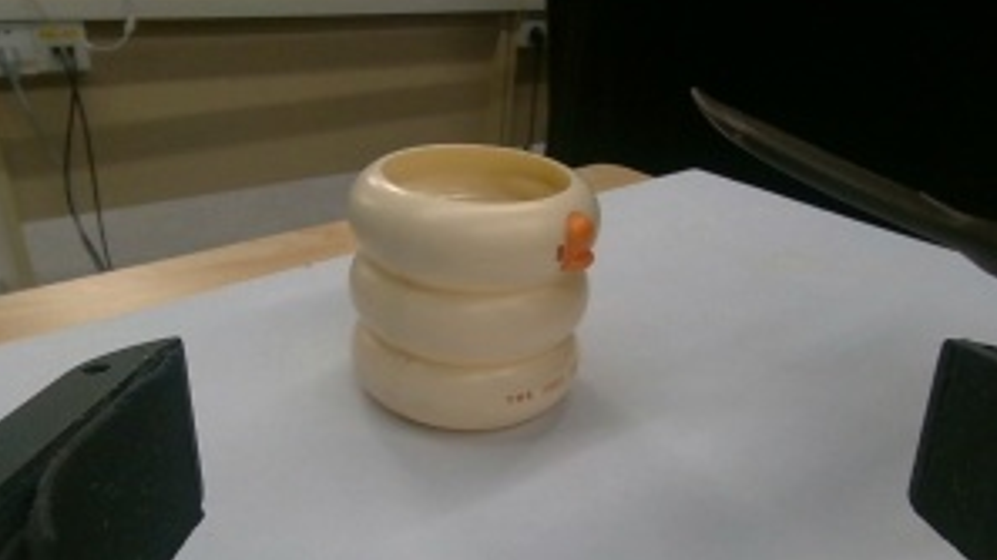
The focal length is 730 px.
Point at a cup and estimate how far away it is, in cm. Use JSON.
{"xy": [471, 286], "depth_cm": 27.1}
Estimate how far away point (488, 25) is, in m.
1.807
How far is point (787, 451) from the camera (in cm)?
31.3
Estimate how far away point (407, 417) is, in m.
0.311
